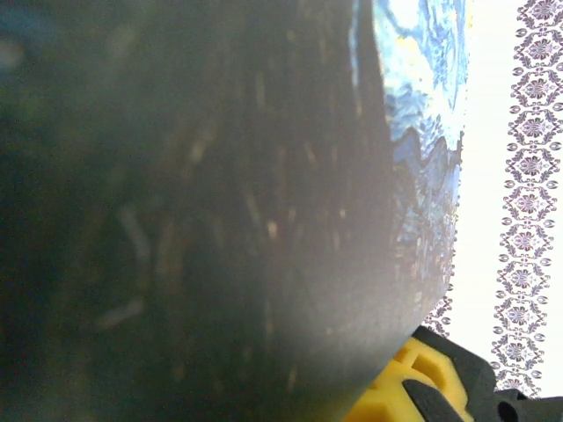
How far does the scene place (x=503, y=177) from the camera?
554mm

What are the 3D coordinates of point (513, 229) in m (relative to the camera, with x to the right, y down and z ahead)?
(0.381, 0.024, 0.549)

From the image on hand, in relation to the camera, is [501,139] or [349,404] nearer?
[349,404]

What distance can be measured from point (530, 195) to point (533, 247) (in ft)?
0.268

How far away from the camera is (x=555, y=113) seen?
0.523m

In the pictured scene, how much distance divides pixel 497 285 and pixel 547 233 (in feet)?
0.356

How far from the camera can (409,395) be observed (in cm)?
5.8

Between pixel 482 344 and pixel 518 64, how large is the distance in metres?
0.457

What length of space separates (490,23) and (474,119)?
0.509ft

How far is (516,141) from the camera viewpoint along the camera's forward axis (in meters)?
0.545

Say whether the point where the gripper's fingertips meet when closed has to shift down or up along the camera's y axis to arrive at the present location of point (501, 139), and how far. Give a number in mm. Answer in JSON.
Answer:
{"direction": "up", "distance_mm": 155}

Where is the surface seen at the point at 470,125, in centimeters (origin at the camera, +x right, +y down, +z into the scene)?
(32.5, -14.8, 57.4)

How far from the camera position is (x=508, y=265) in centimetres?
55.2

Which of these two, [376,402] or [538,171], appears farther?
[538,171]

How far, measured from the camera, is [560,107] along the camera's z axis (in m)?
0.520

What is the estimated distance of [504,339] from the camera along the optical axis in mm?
556

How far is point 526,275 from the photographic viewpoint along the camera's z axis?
21.34 inches

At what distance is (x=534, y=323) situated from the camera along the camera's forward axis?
1.766ft

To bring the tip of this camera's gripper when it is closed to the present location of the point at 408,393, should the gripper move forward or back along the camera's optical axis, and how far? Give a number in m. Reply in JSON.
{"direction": "back", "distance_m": 0.035}

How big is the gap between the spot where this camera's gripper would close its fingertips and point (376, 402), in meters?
0.040

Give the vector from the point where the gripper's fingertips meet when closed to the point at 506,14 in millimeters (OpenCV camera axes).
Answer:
(369, -354, 455)

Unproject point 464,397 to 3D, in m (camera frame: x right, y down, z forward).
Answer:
(0.054, 0.052, 0.097)

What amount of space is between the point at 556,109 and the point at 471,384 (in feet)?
1.968

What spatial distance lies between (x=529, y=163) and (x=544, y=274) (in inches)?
6.86
